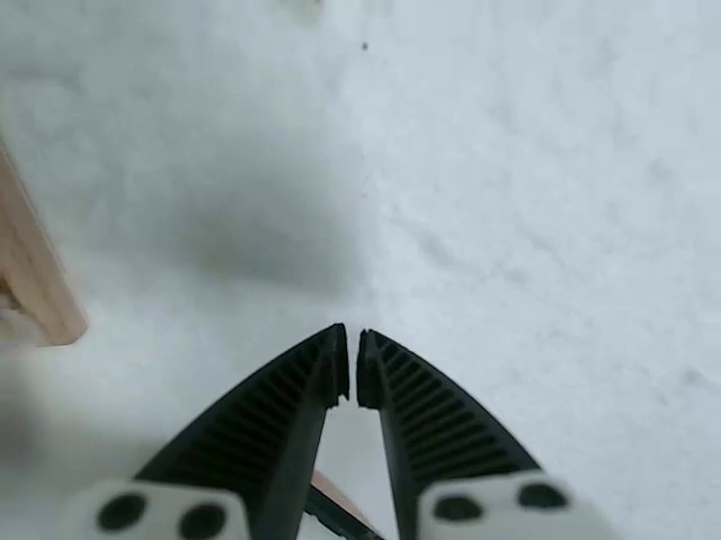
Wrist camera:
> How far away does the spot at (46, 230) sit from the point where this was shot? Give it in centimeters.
14
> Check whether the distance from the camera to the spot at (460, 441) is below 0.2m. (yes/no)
yes
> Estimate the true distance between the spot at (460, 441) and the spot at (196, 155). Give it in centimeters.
9
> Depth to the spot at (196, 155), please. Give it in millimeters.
123
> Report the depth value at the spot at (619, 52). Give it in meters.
0.11
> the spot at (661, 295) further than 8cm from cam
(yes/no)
yes
